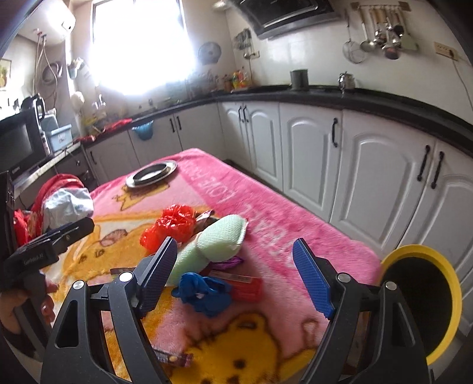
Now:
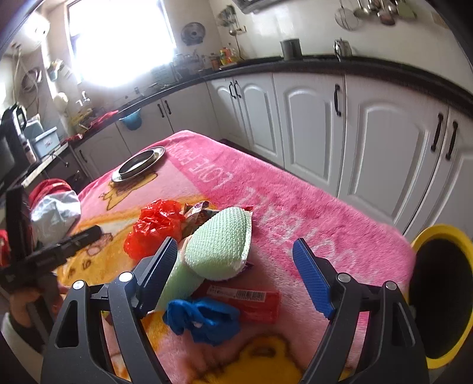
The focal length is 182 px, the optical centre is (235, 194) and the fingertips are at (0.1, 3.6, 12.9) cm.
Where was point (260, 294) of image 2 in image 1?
[248, 278]
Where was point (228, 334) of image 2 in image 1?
[222, 306]
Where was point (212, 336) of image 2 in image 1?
[209, 305]
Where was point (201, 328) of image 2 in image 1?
[202, 298]
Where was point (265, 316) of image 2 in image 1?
[250, 294]
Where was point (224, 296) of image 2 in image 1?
[221, 277]
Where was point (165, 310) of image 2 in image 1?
[177, 283]
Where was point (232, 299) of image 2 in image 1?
[227, 279]
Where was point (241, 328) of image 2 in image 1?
[232, 303]
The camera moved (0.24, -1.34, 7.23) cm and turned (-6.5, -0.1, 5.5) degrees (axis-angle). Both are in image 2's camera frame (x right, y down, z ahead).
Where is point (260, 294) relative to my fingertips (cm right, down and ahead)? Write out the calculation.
In image 1: (248, 278)
Lens distortion: too large to triangulate
Estimated depth ≈ 14.7 cm
Right of the camera ≈ 2.3 cm
Down from the camera ≈ 9.2 cm
Offset = (right, down, depth) - fingertips = (2.3, 9.2, 14.7) - (0.1, 3.6, 12.9) = (2.2, 5.6, 1.8) cm
Between the fingers? no
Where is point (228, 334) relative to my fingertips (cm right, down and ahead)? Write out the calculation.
In image 1: (222, 306)
Lens distortion: too large to triangulate
Estimated depth ≈ 12.2 cm
Right of the camera ≈ -0.6 cm
Down from the camera ≈ 12.1 cm
Offset = (right, down, depth) - fingertips = (-0.6, 12.1, 12.2) - (0.1, 3.6, 12.9) = (-0.7, 8.5, -0.7) cm
Between the fingers? no
